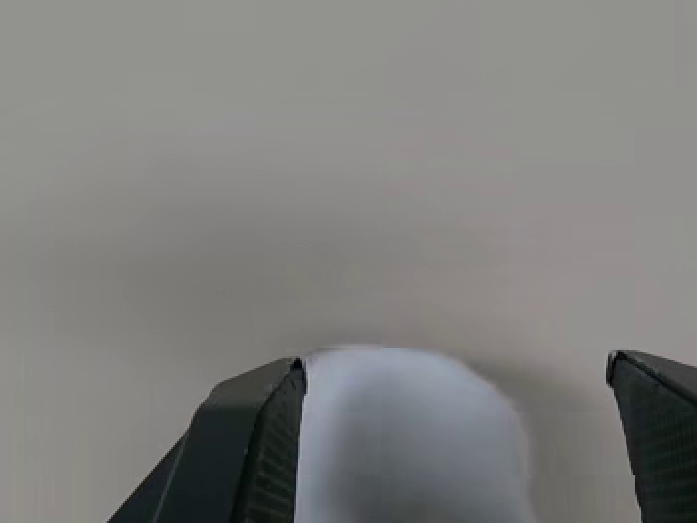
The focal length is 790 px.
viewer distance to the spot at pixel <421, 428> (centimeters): 11.9
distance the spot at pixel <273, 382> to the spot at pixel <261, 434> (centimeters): 1.1
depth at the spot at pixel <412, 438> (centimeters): 11.8
